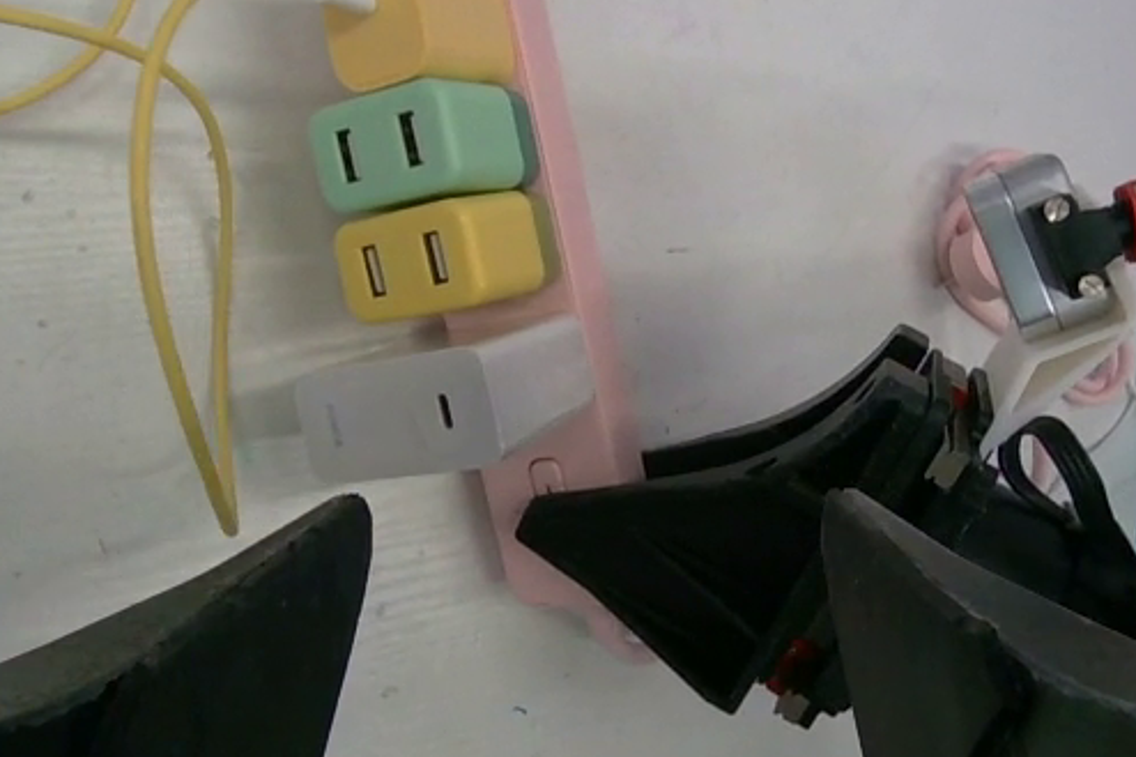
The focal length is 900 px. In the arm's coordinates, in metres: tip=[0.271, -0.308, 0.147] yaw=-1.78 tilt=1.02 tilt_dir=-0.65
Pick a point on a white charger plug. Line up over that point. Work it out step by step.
White charger plug: pixel (451, 410)
Spot straight below the gripper: (429, 476)
Error right in the image ≈ 0.002 m
Error up in the image ≈ 0.015 m
Image right, in the arm's axes = (cos(yaw), sin(yaw)) = (cos(-1.78), sin(-1.78)) = (-0.208, -0.978)
Image up, in the arm's axes = (-sin(yaw), cos(yaw)) = (0.978, -0.208)
Move = error right × image right + error up × image up = 0.002 × (-0.208, -0.978) + 0.015 × (0.978, -0.208) = (0.014, -0.005) m
Target = tip + move = (0.271, -0.308) + (0.014, -0.005) = (0.285, -0.313) m
Distance to move = √(0.014² + (-0.005)²) = 0.015 m
Lined up already (within 0.02 m)? 0.015 < 0.02, so yes
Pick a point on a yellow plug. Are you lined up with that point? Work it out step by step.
Yellow plug: pixel (440, 21)
Spot straight below the gripper: (429, 476)
Error right in the image ≈ -0.001 m
Error up in the image ≈ 0.106 m
Image right, in the arm's axes = (cos(yaw), sin(yaw)) = (cos(-1.78), sin(-1.78)) = (-0.208, -0.978)
Image up, in the arm's axes = (-sin(yaw), cos(yaw)) = (0.978, -0.208)
Move = error right × image right + error up × image up = -0.001 × (-0.208, -0.978) + 0.106 × (0.978, -0.208) = (0.104, -0.021) m
Target = tip + move = (0.271, -0.308) + (0.104, -0.021) = (0.375, -0.329) m
Distance to move = √(0.104² + (-0.021)²) = 0.106 m
Lined up (within 0.02 m)? 0.106 ≥ 0.02, so no
